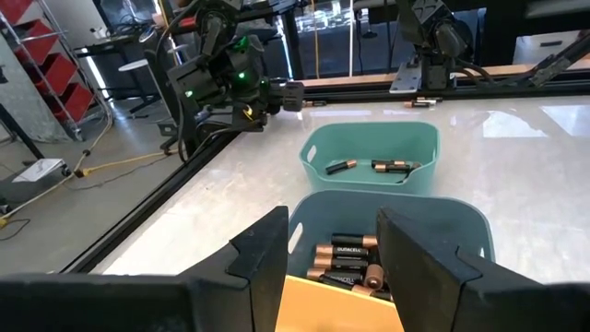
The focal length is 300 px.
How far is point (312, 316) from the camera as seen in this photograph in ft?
0.744

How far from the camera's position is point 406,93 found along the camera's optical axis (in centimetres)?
56.8

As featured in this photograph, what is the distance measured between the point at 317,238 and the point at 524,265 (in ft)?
0.594

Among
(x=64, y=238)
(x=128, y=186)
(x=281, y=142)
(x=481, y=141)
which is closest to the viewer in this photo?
(x=481, y=141)

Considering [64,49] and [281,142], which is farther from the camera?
[64,49]

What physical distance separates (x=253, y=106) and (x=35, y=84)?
3766 mm

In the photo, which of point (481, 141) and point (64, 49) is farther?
point (64, 49)

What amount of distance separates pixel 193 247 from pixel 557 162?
443mm

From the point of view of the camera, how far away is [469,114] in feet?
1.582

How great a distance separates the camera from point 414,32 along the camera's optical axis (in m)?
0.497

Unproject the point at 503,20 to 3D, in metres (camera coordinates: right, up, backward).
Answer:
(0.537, 0.386, -0.770)

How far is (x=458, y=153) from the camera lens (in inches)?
15.91

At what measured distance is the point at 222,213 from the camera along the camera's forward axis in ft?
1.311

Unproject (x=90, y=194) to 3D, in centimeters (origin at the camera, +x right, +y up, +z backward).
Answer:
(-170.1, -20.9, -243.1)

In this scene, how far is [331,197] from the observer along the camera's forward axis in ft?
0.959

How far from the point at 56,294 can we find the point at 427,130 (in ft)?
1.248

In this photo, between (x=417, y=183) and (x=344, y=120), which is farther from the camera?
(x=344, y=120)

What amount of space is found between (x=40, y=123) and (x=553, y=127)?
4.256m

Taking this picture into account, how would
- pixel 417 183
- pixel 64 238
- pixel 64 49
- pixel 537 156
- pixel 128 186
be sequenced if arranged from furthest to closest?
pixel 64 49 > pixel 128 186 > pixel 64 238 > pixel 537 156 > pixel 417 183

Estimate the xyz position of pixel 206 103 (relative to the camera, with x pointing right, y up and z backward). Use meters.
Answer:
(-0.151, 0.108, -0.496)

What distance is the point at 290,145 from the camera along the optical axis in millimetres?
520

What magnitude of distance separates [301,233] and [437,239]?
0.697ft

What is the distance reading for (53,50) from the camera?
3.232 m
